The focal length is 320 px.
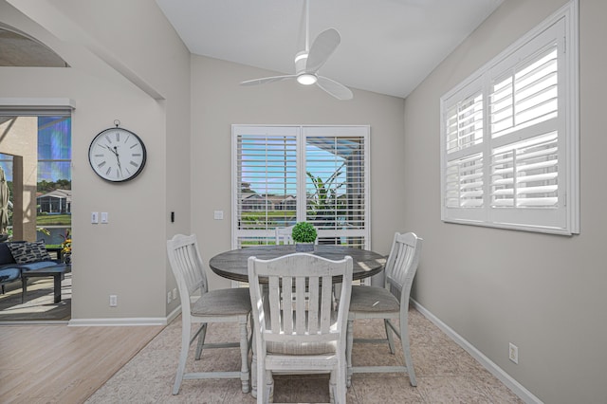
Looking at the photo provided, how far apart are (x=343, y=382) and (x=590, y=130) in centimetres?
180

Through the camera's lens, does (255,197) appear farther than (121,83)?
Yes

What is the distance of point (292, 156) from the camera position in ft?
13.6

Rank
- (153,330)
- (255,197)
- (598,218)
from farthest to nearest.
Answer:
(255,197) > (153,330) > (598,218)

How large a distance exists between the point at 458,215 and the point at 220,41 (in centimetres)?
317

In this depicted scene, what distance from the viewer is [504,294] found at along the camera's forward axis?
224 centimetres

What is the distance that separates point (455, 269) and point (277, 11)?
2899 millimetres

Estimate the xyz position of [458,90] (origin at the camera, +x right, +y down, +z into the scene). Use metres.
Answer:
(1.40, -1.01, 2.89)

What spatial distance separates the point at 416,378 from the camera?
2.30 metres

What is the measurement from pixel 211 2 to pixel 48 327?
3602 mm

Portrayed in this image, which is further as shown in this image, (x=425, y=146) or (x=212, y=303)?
(x=425, y=146)

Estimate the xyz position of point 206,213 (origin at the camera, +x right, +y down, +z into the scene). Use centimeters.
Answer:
(-126, 15, 413)

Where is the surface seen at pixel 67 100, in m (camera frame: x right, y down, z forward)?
(-2.41, -1.04, 3.26)

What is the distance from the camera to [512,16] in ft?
7.22

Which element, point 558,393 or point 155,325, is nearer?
point 558,393

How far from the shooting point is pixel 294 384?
87.7 inches

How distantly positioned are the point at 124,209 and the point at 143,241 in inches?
15.3

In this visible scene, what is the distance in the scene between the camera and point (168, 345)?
2.85 m

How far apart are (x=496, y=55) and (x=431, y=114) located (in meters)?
1.13

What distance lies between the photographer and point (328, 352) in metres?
1.71

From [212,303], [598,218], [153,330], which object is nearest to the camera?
[598,218]

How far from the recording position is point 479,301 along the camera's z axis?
100 inches

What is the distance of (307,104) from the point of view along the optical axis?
4.19m
